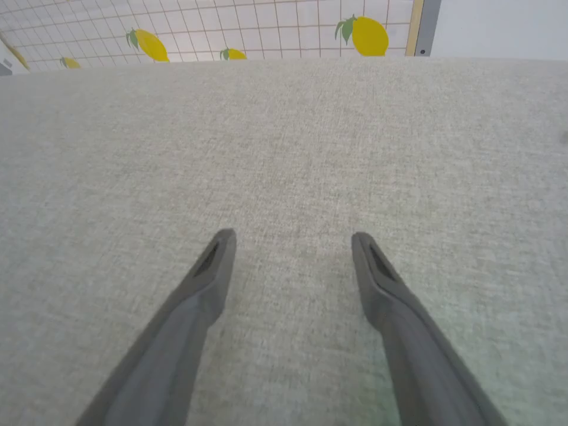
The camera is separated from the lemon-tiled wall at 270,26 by 62.3 centimetres.
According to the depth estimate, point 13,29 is 79.7 centimetres from the camera.
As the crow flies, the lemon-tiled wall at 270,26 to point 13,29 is 79.1 centimetres.
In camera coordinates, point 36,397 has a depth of 8.4 centimetres.
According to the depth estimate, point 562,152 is 13.0 centimetres from the camera.
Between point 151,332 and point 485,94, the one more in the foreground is point 151,332.
